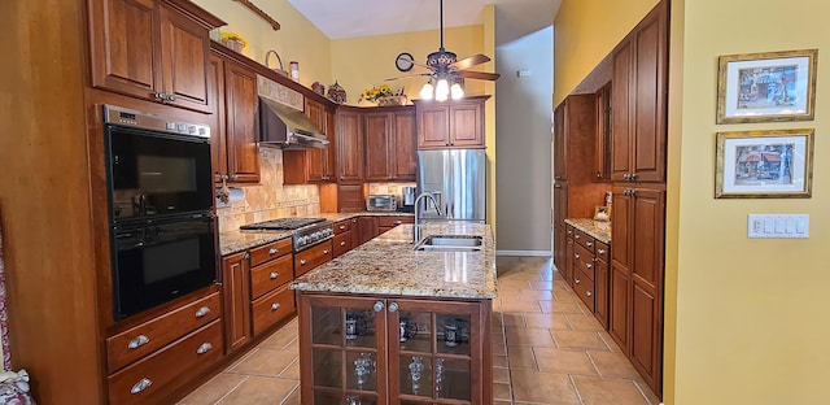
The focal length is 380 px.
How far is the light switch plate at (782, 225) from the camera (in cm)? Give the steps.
Endpoints: (747, 225), (809, 225)
Physical size ≈ 30.4 cm
Size in pixels = 809 − 747 = 62 px
Distance from the camera = focal length × physical size ÷ size in pixels = 380 × 30.4 ÷ 62 = 186.3 cm
